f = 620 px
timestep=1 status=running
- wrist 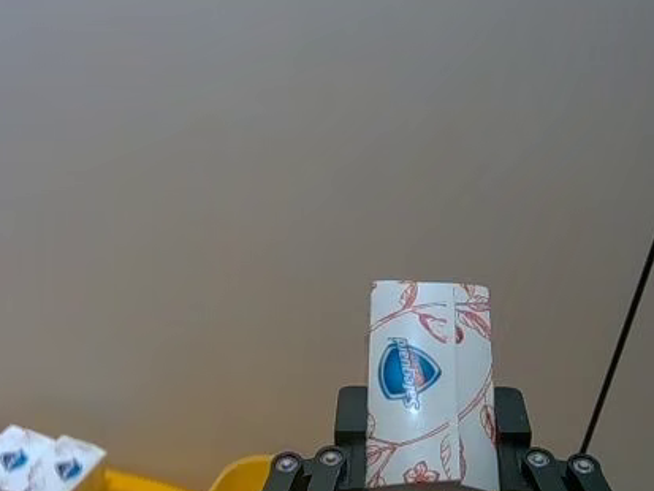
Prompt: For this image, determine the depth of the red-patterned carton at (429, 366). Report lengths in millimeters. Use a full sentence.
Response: Looking through the camera, the red-patterned carton at (429, 366) is about 155 mm away.

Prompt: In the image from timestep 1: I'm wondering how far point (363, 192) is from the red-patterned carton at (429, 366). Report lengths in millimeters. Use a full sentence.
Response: The direct distance between the red-patterned carton at (429, 366) and point (363, 192) works out to 224 mm.

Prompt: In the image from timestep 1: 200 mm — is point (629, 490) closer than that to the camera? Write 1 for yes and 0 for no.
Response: 0

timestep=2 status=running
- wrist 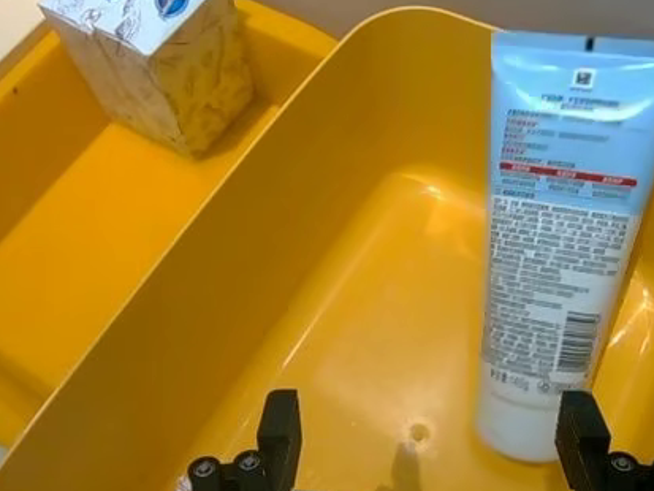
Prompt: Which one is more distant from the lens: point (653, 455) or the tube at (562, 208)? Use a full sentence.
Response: Comparing the tube at (562, 208) and point (653, 455), the more distant object is point (653, 455).

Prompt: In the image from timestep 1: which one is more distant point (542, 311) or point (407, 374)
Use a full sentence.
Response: Given point (542, 311) and point (407, 374), the farther one from the lens is point (542, 311).

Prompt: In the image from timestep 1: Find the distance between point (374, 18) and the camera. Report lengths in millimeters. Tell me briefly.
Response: The camera is separated from point (374, 18) by 343 mm.

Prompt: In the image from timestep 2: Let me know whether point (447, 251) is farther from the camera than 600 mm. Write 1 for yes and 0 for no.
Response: 0

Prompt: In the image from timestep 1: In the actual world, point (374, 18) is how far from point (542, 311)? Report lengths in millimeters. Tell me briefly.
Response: Between point (374, 18) and point (542, 311), the distance is 193 mm.

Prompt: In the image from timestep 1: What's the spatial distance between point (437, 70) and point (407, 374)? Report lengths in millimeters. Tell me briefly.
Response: Between point (437, 70) and point (407, 374), the distance is 230 mm.

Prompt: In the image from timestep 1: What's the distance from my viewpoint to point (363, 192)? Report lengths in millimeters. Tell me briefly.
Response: Point (363, 192) sits 371 mm from the camera.

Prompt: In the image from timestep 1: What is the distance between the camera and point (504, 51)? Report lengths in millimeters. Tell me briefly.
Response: The scene depth at point (504, 51) is 330 mm.

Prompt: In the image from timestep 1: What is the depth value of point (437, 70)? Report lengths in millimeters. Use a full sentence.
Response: From where the picture was taken, point (437, 70) is about 342 mm away.

